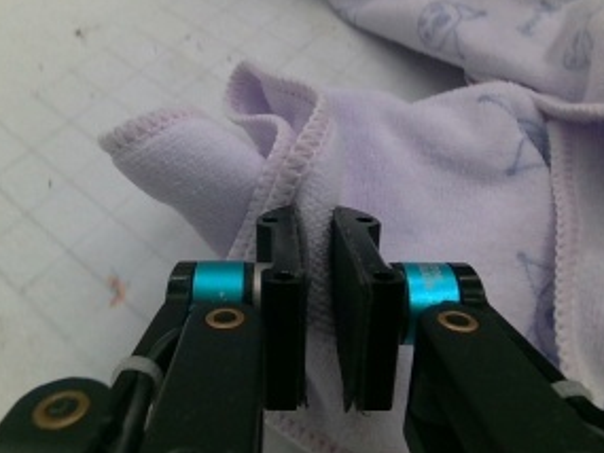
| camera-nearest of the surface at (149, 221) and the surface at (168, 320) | the surface at (168, 320) |
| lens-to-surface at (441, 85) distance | 21.5 centimetres |
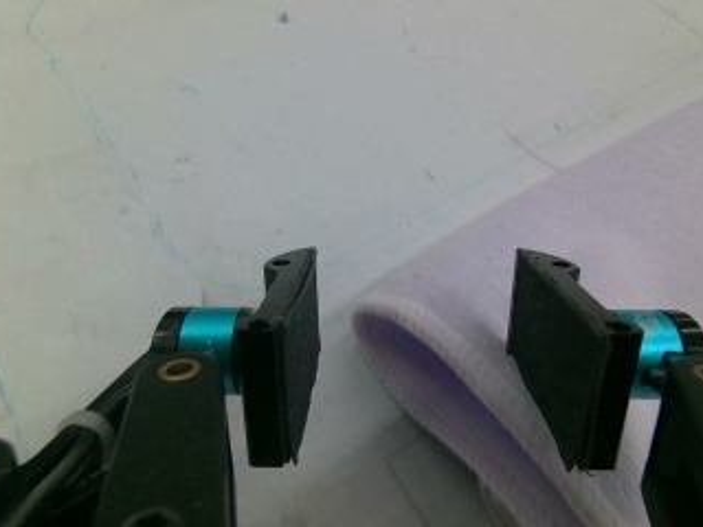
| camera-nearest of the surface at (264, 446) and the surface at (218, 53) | the surface at (264, 446) |
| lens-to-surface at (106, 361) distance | 12.9 centimetres |
